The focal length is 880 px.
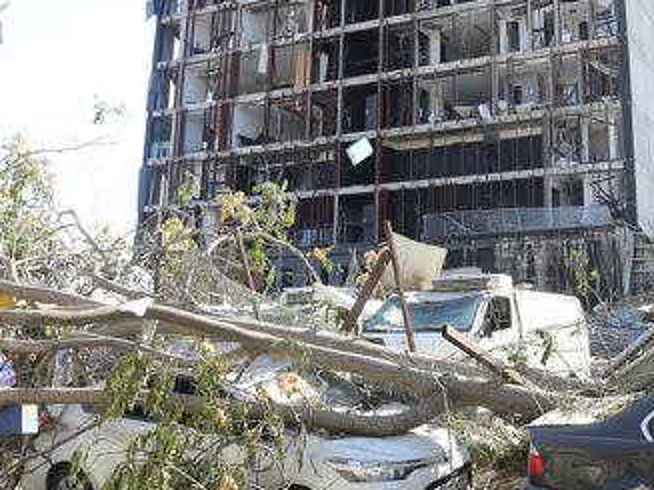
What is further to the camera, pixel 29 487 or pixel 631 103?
pixel 631 103

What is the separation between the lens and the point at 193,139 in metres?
47.0

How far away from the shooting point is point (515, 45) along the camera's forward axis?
3766 cm

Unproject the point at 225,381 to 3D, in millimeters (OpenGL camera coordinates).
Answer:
(-823, -1123, -7781)

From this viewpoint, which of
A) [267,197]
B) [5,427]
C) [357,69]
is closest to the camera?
[5,427]

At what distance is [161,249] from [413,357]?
3.51 meters

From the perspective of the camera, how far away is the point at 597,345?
14588mm

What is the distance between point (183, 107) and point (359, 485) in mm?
41215

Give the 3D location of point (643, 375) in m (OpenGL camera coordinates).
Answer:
(3.29, -1.36, -8.96)

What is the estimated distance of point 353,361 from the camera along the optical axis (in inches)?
326

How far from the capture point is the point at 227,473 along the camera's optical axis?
6.83 metres

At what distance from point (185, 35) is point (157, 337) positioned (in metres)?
41.1

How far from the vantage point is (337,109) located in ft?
136

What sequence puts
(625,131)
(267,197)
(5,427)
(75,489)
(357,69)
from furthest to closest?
1. (357,69)
2. (625,131)
3. (267,197)
4. (5,427)
5. (75,489)

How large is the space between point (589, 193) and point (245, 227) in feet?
82.4

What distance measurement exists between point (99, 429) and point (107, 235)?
3658mm

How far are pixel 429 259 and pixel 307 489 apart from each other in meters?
8.87

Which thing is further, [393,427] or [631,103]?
[631,103]

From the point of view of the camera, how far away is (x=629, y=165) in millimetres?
32500

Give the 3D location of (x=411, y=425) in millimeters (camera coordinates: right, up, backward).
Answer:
(762, -1573, -7926)

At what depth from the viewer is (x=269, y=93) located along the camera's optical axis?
42.9m

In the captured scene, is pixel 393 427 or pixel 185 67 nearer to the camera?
pixel 393 427

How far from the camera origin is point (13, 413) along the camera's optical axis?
9100mm
